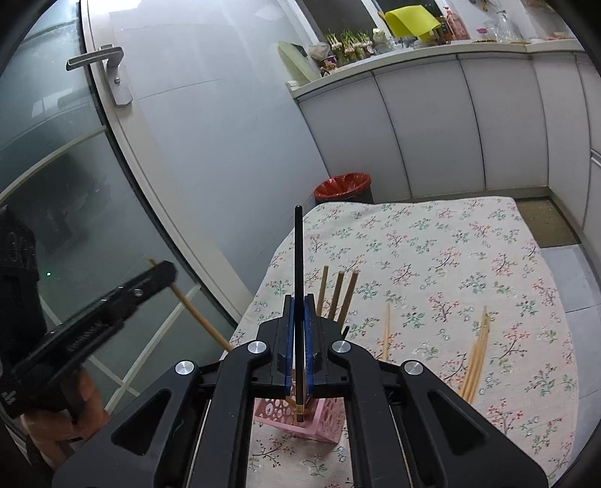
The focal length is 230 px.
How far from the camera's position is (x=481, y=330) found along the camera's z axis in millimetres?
239

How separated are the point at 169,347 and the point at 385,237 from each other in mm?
512

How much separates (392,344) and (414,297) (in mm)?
95

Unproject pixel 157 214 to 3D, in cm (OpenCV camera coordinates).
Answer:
(-25.1, -5.4, 35.0)

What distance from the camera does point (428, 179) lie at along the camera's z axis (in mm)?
946

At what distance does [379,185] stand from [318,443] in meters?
1.098

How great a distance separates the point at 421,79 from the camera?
0.675 m

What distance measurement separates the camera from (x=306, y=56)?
1.090m

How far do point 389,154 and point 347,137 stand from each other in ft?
0.699

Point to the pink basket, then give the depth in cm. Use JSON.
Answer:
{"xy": [328, 422], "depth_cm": 19.2}

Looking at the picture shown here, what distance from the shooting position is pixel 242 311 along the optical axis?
19.65 inches

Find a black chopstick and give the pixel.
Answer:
[298,255]

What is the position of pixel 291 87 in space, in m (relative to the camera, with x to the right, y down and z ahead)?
(-0.042, -0.768, 0.936)

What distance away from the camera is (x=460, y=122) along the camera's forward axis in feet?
2.314

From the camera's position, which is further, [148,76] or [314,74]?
[314,74]

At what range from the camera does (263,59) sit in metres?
0.788

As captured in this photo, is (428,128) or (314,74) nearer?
(428,128)

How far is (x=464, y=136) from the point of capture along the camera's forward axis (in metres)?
0.735
